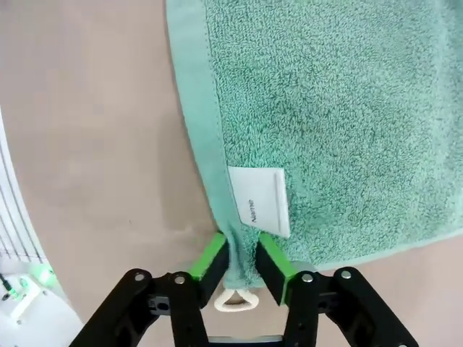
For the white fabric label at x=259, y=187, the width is 0.03 m.
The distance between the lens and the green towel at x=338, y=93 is 0.12 m.
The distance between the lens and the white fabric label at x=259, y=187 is 0.13 m.
